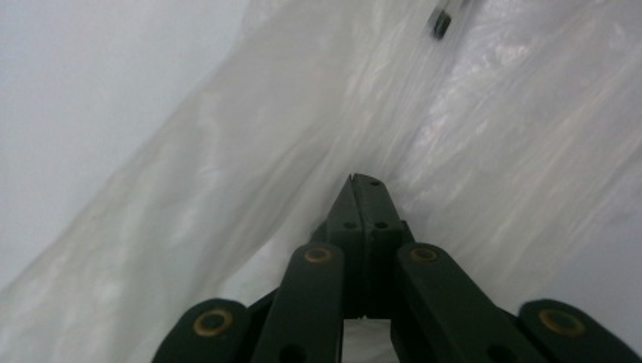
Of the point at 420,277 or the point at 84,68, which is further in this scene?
the point at 84,68

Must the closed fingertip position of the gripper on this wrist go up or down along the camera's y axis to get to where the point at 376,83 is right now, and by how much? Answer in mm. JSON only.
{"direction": "up", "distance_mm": 45}

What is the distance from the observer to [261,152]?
131 mm

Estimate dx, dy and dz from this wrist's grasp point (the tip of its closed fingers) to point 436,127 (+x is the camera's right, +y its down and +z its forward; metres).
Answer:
(0.038, -0.030, 0.021)

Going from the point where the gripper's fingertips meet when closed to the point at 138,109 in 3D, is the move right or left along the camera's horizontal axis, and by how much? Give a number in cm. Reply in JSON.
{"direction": "left", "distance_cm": 8.4}

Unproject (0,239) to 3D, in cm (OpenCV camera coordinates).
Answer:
(-14.4, 2.6, 14.7)

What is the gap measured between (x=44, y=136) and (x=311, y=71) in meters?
0.123

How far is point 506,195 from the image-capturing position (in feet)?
0.424

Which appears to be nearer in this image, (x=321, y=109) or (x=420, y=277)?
(x=420, y=277)

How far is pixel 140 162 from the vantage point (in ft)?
0.440

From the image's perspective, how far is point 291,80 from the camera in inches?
5.14

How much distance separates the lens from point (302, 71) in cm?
13.0

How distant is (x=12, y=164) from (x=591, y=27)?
0.241 m

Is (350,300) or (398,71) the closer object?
(350,300)

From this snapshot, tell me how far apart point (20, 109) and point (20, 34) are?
3.5cm

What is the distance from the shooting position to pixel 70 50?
0.474 ft

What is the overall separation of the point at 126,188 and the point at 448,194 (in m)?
0.132

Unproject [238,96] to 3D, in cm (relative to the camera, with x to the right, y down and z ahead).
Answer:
(-3.3, -3.4, 13.1)

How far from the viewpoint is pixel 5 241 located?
0.482ft

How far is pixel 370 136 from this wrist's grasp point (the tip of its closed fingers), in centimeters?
3.2

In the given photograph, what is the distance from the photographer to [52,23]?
147 mm

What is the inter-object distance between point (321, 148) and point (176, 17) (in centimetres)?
8.4

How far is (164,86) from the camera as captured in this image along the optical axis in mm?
132

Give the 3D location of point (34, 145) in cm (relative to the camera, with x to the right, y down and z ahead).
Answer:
(-12.8, -1.6, 14.6)

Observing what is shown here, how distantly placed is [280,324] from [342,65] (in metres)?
0.102
